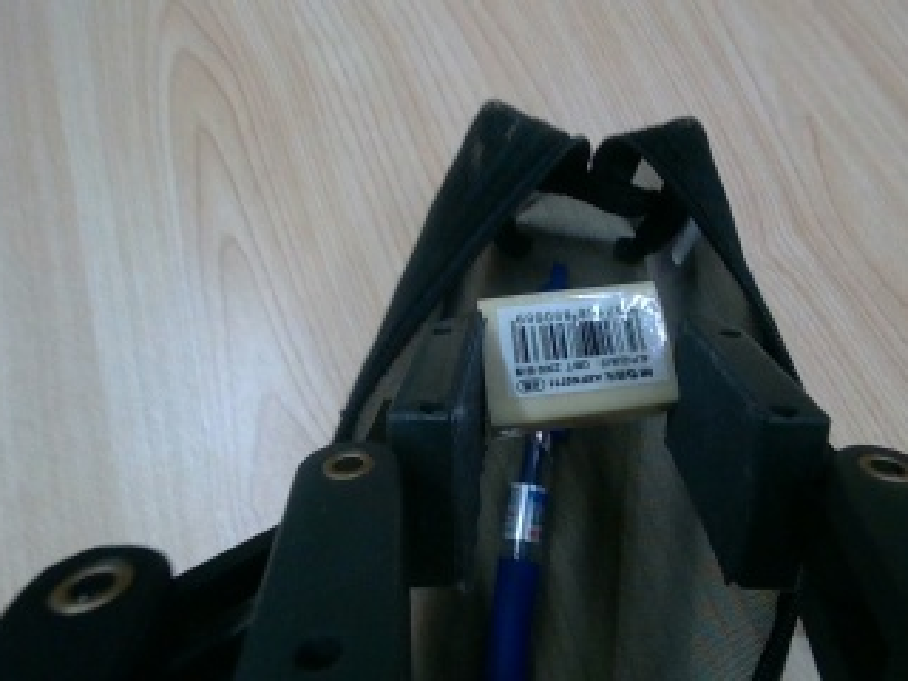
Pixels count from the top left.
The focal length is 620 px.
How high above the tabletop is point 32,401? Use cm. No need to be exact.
0 cm
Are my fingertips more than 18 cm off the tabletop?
no
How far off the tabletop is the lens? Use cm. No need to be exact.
19 cm
